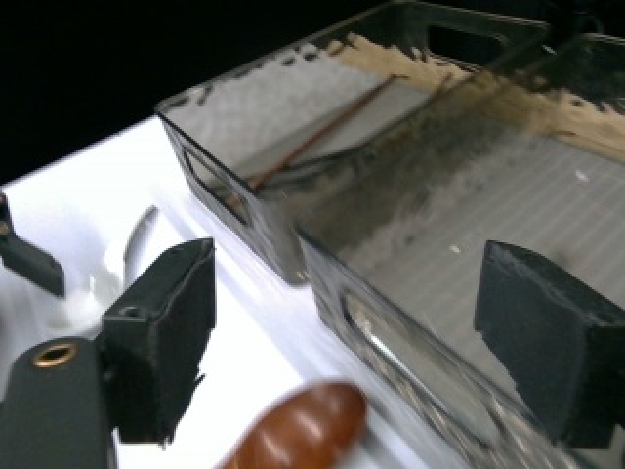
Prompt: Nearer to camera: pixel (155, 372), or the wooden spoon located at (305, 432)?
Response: pixel (155, 372)

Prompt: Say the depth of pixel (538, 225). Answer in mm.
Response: 275

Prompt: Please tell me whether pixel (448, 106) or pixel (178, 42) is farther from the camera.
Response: pixel (178, 42)

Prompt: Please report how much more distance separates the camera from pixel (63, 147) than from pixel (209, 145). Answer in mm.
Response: 347

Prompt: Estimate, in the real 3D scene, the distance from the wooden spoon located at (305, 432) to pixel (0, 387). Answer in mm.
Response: 197

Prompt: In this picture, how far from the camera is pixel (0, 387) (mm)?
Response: 253

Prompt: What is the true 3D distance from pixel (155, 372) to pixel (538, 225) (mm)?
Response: 271

